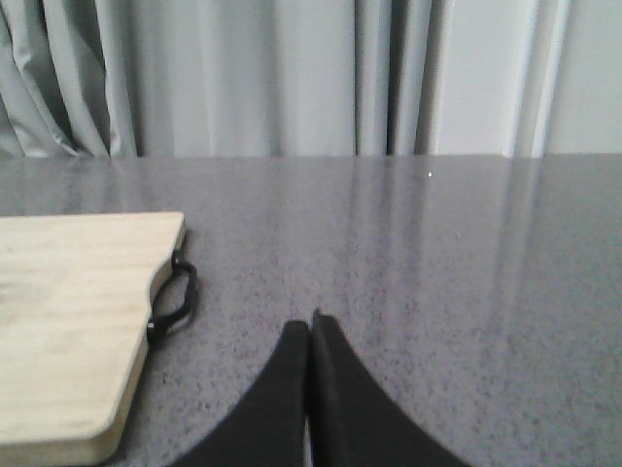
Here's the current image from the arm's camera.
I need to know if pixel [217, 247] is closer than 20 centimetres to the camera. no
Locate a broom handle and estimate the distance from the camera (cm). no broom handle visible
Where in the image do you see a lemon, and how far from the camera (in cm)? lemon not found
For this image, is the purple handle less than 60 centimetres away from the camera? not in frame
